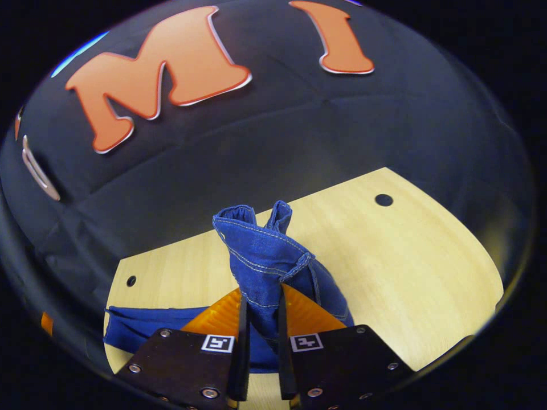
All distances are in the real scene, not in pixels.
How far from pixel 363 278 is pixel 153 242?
59.0cm

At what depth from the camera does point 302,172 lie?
0.44 metres

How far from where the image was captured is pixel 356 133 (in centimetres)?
38.5

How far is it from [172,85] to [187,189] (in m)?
0.26

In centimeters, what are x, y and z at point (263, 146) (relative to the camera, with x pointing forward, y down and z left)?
(35.7, -13.7, 1.9)

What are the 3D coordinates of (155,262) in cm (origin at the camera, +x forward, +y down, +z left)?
(46.3, 20.6, 37.1)

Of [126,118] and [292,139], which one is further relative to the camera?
[292,139]

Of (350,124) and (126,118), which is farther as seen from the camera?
(350,124)

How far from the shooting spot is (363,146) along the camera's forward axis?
1.386 feet

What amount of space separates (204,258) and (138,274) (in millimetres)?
268

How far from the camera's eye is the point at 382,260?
0.30 meters

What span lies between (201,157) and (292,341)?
0.36m

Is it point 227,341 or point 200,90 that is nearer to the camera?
point 227,341

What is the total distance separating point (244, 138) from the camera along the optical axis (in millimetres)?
330

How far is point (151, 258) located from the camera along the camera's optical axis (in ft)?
1.58

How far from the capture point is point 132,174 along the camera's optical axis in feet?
0.99

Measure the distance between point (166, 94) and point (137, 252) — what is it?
59.0cm

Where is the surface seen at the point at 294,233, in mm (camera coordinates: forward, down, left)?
(432, 78, -52)

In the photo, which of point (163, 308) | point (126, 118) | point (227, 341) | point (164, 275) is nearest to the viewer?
point (227, 341)

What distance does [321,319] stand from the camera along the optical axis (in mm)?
86

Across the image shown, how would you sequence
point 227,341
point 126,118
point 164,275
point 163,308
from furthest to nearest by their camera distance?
1. point 164,275
2. point 163,308
3. point 126,118
4. point 227,341

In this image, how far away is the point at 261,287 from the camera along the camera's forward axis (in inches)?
4.56

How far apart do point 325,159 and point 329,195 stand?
133 mm
